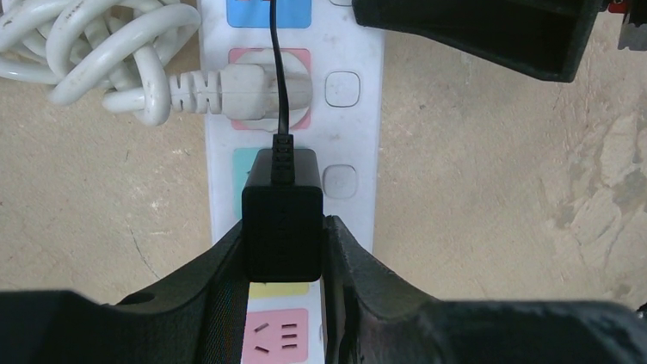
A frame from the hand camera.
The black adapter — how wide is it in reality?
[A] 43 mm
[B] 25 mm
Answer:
B
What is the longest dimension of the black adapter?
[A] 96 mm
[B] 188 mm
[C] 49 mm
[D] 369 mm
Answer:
C
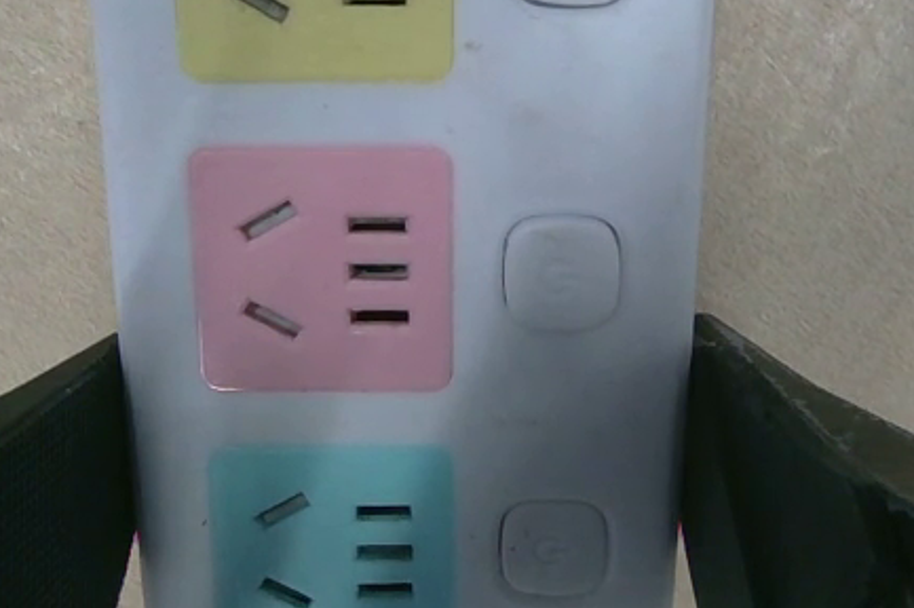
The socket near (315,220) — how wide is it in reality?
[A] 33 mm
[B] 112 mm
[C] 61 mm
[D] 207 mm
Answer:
A
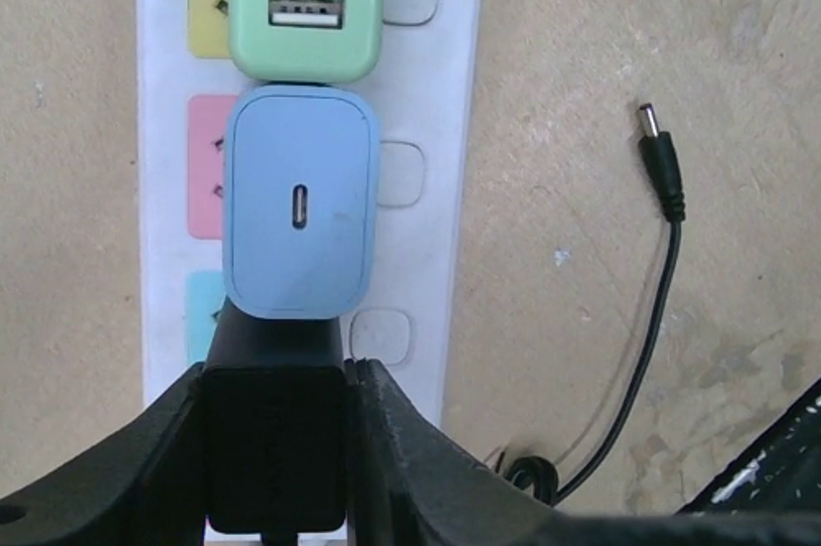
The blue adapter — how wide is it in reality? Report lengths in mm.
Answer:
30 mm.
